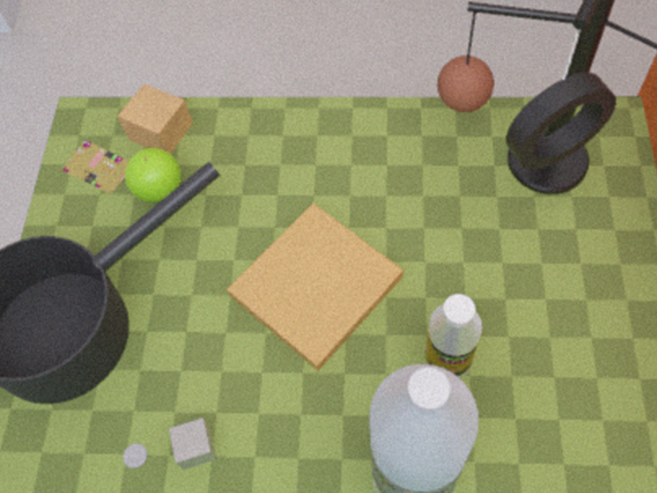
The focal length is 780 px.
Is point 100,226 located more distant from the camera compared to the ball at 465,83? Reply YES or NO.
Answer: YES
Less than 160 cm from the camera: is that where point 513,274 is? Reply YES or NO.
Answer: YES
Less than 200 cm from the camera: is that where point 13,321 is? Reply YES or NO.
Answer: YES
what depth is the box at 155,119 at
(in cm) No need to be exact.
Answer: Approximately 101 cm.
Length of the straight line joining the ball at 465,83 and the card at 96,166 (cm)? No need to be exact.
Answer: 51 cm
